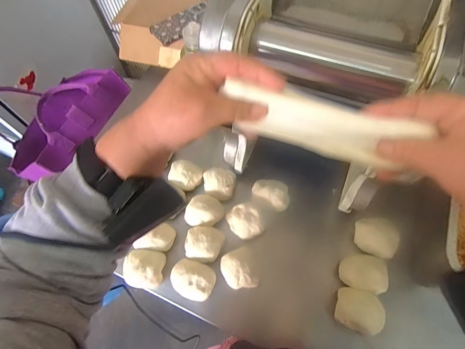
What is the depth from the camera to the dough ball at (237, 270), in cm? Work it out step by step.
Opposite edges: (236, 248), (250, 288)
True size across the view ≈ 7.4 cm
Size in pixels = √((250 - 236)² + (288 - 248)²) = 42 px
Focal length ≈ 290 px
Distance = focal length · true size / size in pixels = 290 · 7.4 / 42 = 51.1 cm
